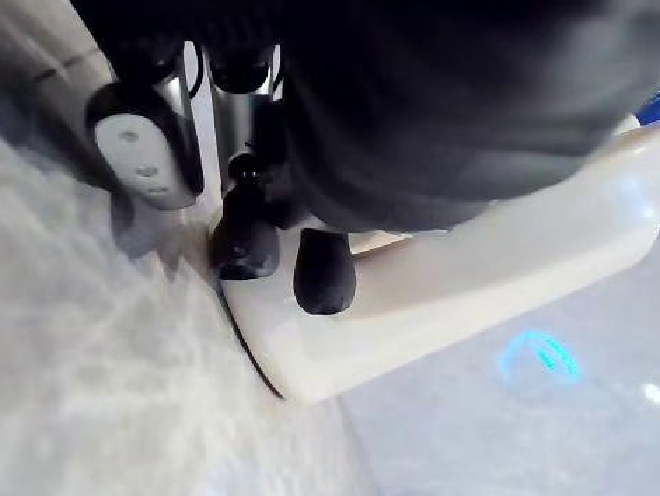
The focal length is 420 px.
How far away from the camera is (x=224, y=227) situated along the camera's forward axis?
0.386 ft

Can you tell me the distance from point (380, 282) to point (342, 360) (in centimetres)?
3.0

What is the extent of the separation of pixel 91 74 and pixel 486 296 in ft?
0.445

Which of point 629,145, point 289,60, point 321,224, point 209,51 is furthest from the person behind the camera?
point 629,145

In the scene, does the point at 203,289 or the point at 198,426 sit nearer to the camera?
the point at 198,426

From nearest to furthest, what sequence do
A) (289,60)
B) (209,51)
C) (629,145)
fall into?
(289,60), (209,51), (629,145)

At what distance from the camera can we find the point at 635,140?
145 millimetres

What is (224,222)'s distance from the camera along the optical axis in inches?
4.67

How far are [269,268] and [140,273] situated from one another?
0.038 metres

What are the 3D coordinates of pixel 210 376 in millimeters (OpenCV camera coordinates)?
(-29, 31, 102)

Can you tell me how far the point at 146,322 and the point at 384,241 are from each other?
0.080 metres

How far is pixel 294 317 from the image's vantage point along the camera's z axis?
0.468 ft

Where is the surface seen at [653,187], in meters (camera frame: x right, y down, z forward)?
(0.107, -0.020, 0.146)

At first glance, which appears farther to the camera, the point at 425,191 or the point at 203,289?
the point at 203,289

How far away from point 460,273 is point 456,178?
0.087 meters

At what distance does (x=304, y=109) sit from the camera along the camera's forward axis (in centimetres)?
6.2

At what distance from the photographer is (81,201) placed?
0.081 meters

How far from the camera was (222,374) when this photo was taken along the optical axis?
108 millimetres

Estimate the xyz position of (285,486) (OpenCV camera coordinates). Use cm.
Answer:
(-1.3, 6.6, 11.9)

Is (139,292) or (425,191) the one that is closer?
(425,191)

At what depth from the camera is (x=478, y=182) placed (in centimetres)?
6.4

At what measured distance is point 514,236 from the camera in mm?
147
